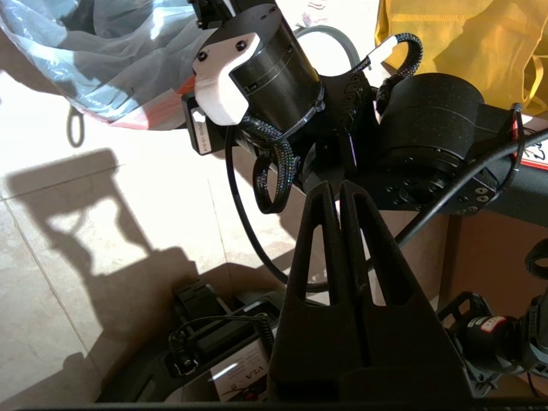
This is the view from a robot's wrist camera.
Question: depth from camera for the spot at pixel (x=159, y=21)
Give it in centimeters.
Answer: Around 42.8 cm.

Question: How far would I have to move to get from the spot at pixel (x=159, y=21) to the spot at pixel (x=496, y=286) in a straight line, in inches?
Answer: Somewhere around 49.7 in.

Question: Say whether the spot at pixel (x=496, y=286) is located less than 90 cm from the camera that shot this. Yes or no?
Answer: no

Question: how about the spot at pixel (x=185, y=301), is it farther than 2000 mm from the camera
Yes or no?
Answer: no

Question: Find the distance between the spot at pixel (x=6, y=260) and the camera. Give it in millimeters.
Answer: Around 607 mm.

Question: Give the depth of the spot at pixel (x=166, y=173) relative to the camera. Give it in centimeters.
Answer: That's 69.4 cm.

